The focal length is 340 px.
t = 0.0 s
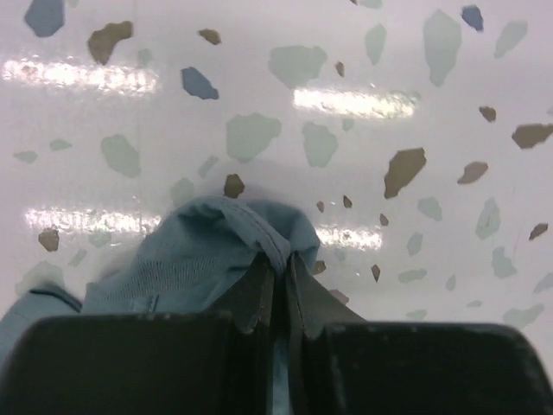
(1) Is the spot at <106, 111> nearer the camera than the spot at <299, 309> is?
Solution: No
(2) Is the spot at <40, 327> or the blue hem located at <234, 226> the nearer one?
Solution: spot at <40, 327>
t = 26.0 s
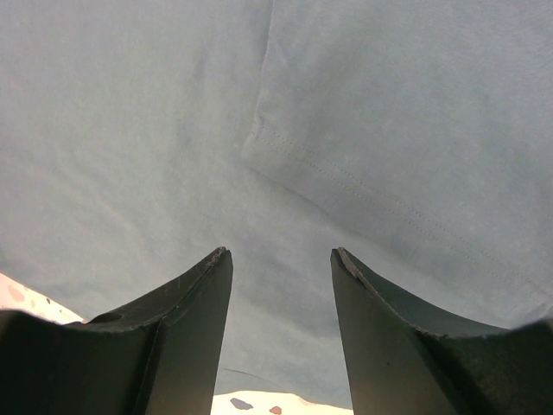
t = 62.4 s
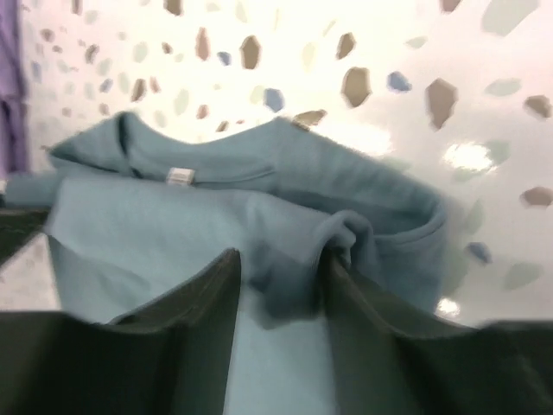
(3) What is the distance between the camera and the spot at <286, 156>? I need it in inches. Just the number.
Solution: 7.5
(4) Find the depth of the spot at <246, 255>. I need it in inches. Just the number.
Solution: 6.2
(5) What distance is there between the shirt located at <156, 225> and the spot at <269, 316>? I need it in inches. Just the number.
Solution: 3.3
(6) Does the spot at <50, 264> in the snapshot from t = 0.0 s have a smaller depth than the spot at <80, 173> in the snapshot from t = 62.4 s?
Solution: Yes
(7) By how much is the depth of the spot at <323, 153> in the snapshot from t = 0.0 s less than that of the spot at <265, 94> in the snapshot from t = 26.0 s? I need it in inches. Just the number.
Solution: 1.9
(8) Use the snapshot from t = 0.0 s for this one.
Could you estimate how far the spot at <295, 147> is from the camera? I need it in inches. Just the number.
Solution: 5.5
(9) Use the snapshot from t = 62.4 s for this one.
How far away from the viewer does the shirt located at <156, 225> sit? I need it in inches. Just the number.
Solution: 7.5
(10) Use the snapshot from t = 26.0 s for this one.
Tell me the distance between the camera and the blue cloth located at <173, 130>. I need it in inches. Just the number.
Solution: 8.4
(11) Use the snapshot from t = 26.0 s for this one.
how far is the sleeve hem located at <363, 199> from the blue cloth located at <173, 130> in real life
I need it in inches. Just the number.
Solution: 4.9
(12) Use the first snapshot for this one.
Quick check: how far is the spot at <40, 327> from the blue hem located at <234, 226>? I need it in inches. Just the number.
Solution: 4.2
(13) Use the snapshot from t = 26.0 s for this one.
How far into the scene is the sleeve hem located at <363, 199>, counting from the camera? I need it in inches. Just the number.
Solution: 7.6
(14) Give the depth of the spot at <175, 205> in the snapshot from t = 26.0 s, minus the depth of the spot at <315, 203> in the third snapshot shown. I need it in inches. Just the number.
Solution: 1.9
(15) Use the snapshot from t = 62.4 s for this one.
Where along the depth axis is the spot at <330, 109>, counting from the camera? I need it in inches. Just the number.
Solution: 6.9
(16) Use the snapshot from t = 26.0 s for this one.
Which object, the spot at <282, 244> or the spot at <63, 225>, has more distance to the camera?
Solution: spot at <63, 225>
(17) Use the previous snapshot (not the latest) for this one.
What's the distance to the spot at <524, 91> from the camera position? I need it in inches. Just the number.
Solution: 6.2
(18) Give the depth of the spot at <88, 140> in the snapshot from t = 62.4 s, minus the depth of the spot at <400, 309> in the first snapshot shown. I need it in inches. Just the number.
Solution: 4.4
